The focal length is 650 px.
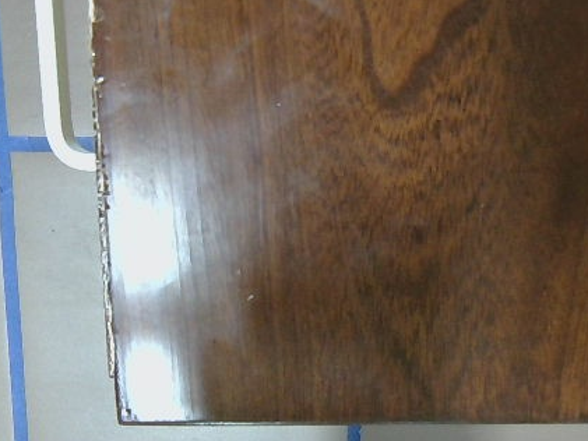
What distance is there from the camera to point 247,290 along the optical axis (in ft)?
0.75

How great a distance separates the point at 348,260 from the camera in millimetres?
226

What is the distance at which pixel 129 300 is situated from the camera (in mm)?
229

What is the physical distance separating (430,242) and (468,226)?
14 mm

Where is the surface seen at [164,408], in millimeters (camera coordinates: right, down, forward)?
(-48, 69, 234)

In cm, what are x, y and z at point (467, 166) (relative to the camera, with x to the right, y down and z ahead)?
(5.9, -1.8, 22.2)

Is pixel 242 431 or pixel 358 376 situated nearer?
pixel 358 376

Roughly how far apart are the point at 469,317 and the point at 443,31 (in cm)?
9.8

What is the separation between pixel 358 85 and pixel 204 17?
0.06 m

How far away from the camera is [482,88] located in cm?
21.8

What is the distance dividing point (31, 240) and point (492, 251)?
32.9cm

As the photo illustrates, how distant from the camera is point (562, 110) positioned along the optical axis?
8.60 inches

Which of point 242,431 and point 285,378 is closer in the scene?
point 285,378

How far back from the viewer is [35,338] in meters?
0.45

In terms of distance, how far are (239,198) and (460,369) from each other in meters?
0.10

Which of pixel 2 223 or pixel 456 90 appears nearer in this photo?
pixel 456 90

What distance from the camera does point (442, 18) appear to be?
215 millimetres

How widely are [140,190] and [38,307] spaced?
0.27 meters

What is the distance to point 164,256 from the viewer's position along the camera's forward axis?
0.744ft

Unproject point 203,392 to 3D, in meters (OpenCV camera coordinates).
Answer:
(-0.033, 0.063, 0.233)

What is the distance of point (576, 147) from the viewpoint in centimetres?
22.0
